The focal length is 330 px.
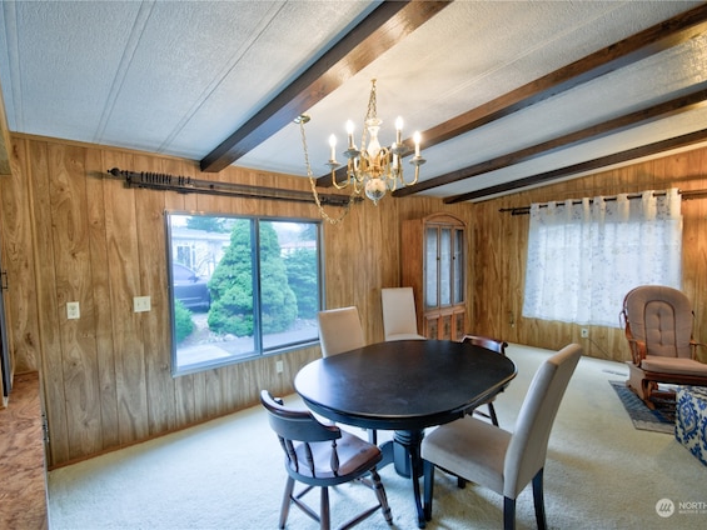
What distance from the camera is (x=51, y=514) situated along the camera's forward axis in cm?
184

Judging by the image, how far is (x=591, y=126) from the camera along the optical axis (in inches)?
113

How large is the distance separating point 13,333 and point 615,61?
3.85 m

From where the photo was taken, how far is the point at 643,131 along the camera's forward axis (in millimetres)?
3089

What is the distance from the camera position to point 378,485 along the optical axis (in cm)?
173

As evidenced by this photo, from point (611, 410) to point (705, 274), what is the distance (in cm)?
215

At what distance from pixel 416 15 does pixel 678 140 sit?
3.68m

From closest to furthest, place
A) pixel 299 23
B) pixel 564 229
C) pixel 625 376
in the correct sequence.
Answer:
pixel 299 23, pixel 625 376, pixel 564 229

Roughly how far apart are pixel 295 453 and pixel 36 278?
2057 mm

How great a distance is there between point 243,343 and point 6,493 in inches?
77.3

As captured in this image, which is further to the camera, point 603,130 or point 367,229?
point 367,229

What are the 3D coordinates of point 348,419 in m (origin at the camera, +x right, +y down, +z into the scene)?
(-0.02, 0.72, 1.55)

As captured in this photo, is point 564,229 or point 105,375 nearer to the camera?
point 105,375

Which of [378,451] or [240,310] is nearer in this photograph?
[378,451]

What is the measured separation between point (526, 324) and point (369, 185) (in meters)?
4.41

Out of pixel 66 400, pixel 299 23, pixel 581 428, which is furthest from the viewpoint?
pixel 581 428

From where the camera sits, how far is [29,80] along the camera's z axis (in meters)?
1.52

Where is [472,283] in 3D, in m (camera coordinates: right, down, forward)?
(2.02, 0.31, 5.70)

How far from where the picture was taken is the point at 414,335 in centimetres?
378

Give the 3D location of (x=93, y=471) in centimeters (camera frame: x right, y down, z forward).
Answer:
(-175, 139, 220)

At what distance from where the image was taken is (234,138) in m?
2.25

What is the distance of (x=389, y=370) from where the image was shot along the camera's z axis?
2.07 meters

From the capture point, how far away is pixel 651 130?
10.1 ft
